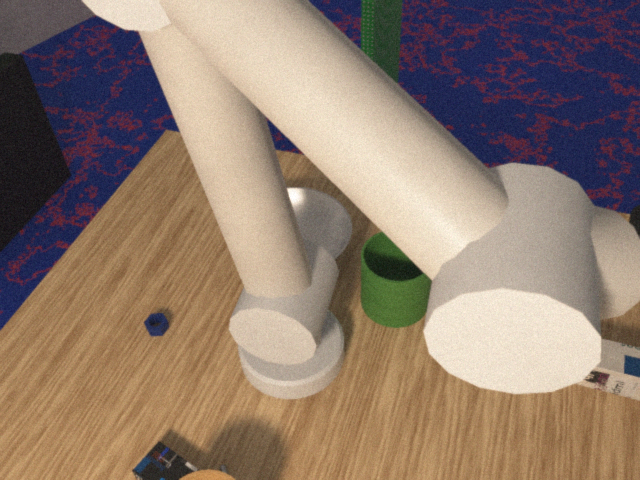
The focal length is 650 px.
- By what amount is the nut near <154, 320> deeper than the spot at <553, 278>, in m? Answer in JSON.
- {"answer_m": 0.484}
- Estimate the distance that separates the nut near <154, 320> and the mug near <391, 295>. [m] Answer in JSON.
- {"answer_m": 0.299}
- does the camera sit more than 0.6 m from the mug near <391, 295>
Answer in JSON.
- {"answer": true}
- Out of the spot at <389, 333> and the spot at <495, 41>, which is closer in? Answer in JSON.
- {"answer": "spot at <389, 333>"}
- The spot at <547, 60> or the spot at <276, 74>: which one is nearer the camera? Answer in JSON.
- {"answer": "spot at <276, 74>"}
